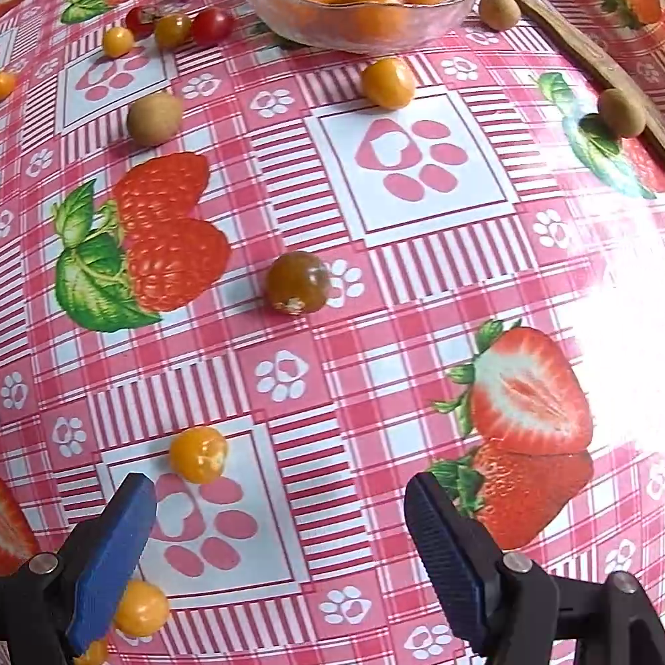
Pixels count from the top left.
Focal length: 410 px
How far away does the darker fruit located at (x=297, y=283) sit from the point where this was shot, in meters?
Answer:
0.135
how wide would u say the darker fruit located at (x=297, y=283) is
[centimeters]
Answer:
2.3
